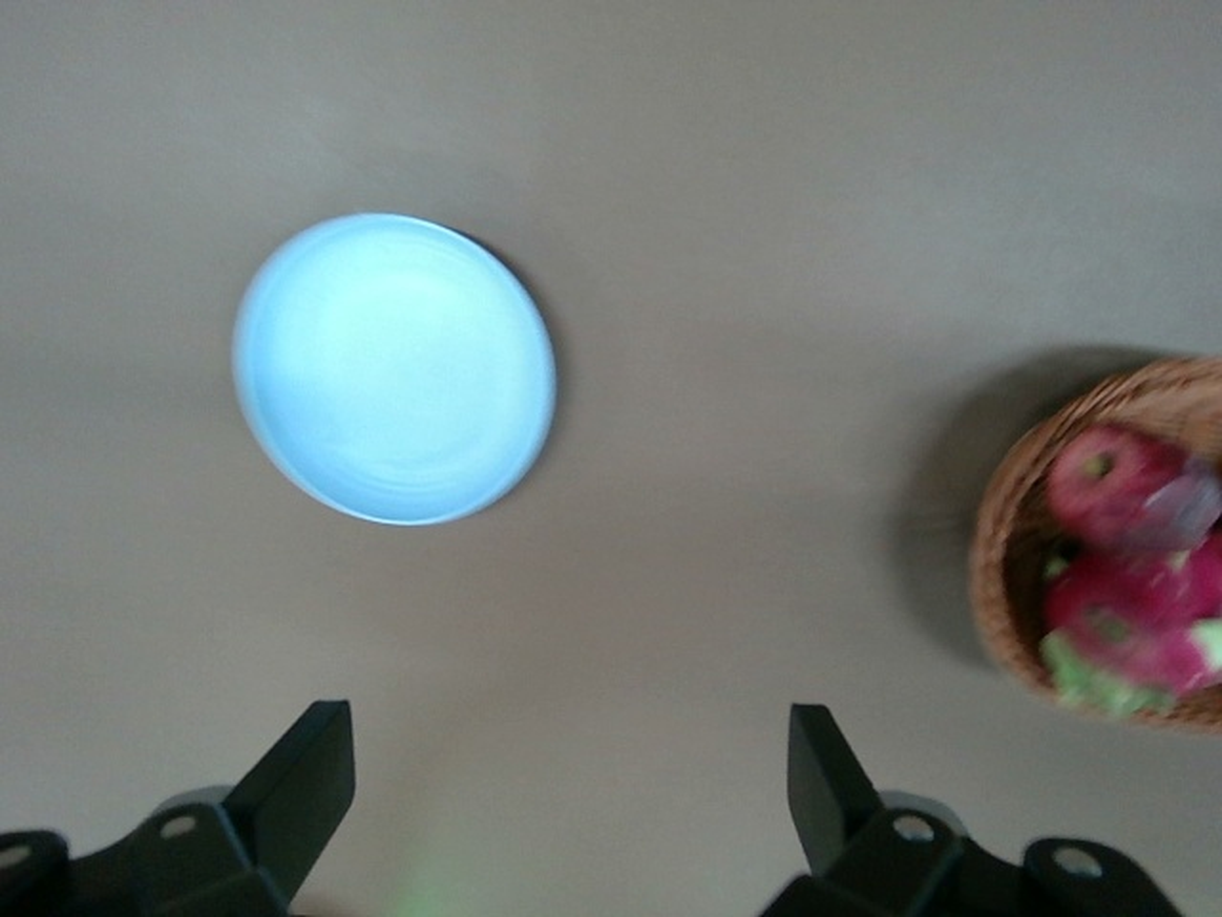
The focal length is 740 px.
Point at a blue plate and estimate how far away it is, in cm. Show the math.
Location: (396, 367)
Endpoints: (235, 330), (552, 409)
Apparent size = sqrt((552 - 235)^2 + (409 - 330)^2) = 327 px
True size ≈ 20.1 cm
Distance from the camera = focal length * true size / apparent size = 740 * 20.1 / 327 = 45.5 cm
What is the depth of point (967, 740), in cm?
57.2
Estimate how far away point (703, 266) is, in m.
0.47
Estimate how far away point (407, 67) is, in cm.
43.6
